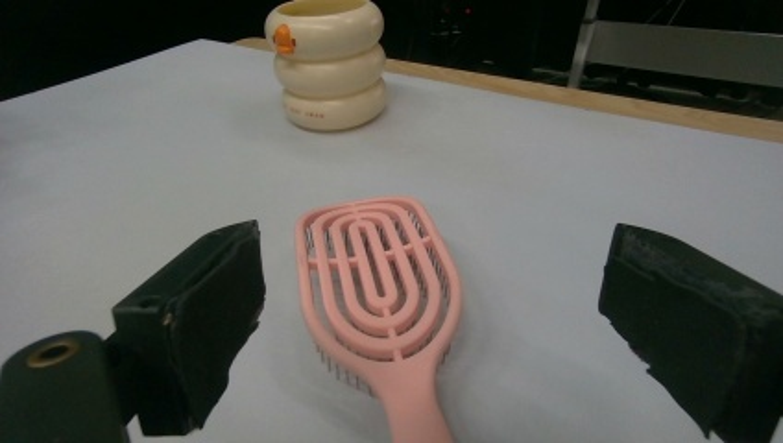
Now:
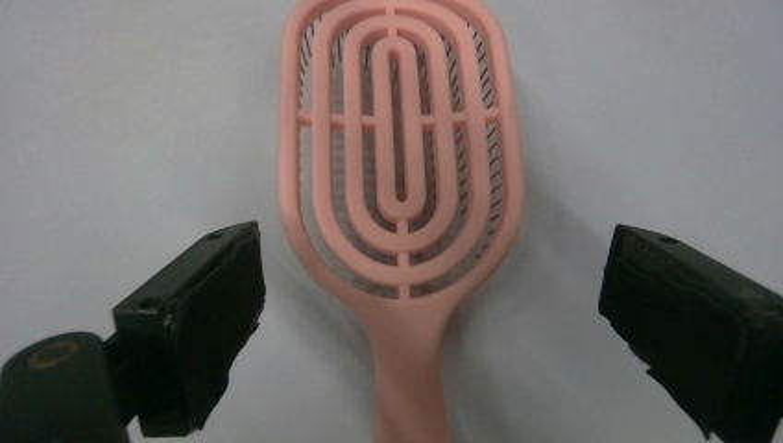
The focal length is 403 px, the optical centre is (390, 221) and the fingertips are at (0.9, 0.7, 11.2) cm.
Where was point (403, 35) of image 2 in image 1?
[366, 219]
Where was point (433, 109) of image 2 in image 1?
[391, 247]
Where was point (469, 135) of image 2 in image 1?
[416, 254]
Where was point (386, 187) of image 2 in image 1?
[371, 292]
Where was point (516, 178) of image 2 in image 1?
[452, 271]
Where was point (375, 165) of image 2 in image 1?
[361, 281]
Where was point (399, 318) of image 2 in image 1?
[398, 372]
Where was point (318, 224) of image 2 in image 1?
[329, 319]
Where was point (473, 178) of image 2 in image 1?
[425, 275]
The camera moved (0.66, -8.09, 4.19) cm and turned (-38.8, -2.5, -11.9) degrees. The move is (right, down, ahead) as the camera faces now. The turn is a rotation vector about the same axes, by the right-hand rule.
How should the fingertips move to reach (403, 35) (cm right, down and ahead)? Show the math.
Same point in image 1: (366, 219)
Lens distortion: small
Corrected for the turn = (366, 219) rotated by (38.8, 2.5, 11.9) degrees = (416, -109)
Parallax in y = -109 - 35 = -144 px
Pixels from centre = -109 - 221 = -330 px
Depth = (focal length · move down - pixels from centre · move ahead) / parallax = (403 · (-8.09) - (-330) · 4.19) / (-144) = (-3260.27 - (-1382.7)) / (-144) = -1877.57 / (-144) = 13.0 cm
Right of the camera = (x - centre x) · depth / focal length = (403 - 390) · 13.0 / 403 = 0.4 cm
Down from the camera = (y - centre y) · depth / focal length = (35 - 221) · 13.0 / 403 = -6.0 cm
From the fingertips = (right, down, depth) - fingertips = (0.4, -6.0, 13.0) - (0.9, 0.7, 11.2) = (-0.5, -6.7, 1.8) cm
Between the fingers? no
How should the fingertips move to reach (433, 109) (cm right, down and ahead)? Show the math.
Same point in image 1: (391, 247)
Lens distortion: small
Corrected for the turn = (391, 247) rotated by (38.8, 2.5, 11.9) degrees = (438, -58)
Parallax in y = -58 - 109 = -167 px
Pixels from centre = -58 - 221 = -279 px
Depth = (focal length · move down - pixels from centre · move ahead) / parallax = (403 · (-8.09) - (-279) · 4.19) / (-167) = (-3260.27 - (-1169.01)) / (-167) = -2091.26 / (-167) = 12.5 cm
Right of the camera = (x - centre x) · depth / focal length = (433 - 390) · 12.5 / 403 = 1.3 cm
Down from the camera = (y - centre y) · depth / focal length = (109 - 221) · 12.5 / 403 = -3.5 cm
From the fingertips = (right, down, depth) - fingertips = (1.3, -3.5, 12.5) - (0.9, 0.7, 11.2) = (0.4, -4.2, 1.3) cm
Between the fingers? no
